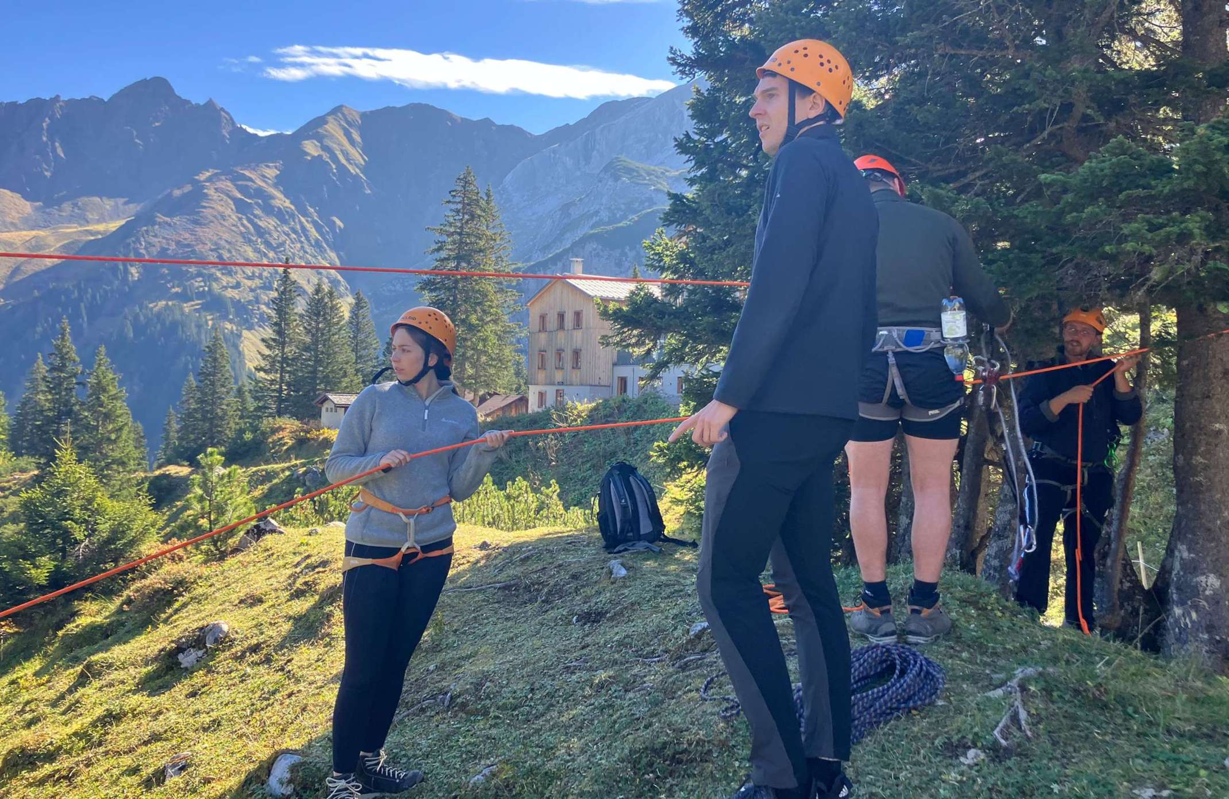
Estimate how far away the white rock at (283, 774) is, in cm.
458.6
